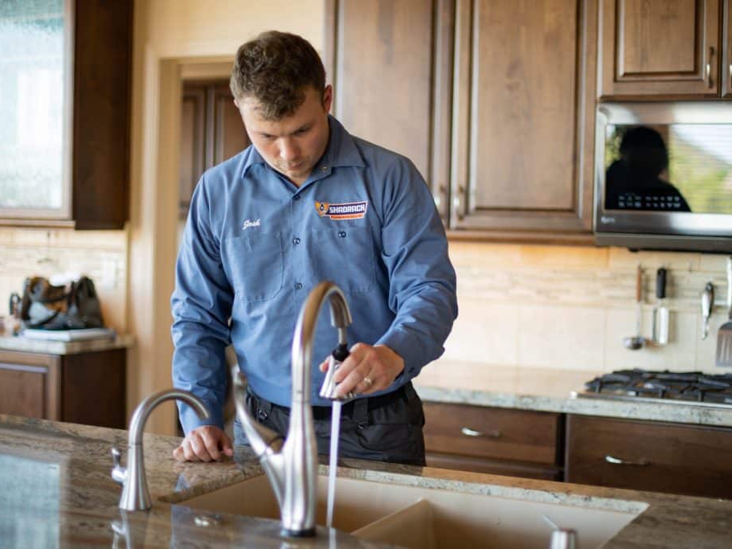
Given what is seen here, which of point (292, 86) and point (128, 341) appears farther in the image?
point (128, 341)

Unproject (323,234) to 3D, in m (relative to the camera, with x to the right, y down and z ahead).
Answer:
(-0.09, -0.08, 2.01)

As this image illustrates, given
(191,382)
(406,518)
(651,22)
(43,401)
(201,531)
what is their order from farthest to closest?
(43,401) → (651,22) → (191,382) → (406,518) → (201,531)

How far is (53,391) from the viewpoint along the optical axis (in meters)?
3.84

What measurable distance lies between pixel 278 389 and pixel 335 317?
0.69 meters

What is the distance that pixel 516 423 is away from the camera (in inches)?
115

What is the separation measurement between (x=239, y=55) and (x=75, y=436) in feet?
2.78

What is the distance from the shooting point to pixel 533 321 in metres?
3.52

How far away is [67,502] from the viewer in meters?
1.48

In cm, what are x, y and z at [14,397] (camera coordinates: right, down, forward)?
(-142, 50, 391)

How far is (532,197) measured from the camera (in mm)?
3175

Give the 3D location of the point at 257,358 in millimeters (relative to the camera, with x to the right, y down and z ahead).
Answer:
(-229, 177, 2028)

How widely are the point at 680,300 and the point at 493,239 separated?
2.30 ft

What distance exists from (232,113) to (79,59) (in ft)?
5.13

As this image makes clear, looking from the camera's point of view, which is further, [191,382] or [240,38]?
[240,38]

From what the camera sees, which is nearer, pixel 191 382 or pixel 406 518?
pixel 406 518

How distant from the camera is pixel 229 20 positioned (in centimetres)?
400

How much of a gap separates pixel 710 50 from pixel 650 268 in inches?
31.2

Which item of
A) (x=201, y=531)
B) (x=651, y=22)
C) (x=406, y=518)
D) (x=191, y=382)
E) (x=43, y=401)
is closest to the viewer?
(x=201, y=531)

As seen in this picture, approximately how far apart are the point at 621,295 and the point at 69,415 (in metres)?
2.23

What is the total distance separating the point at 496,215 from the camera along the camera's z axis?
3.22 m

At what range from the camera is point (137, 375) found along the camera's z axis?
4252 mm

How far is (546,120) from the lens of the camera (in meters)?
3.15
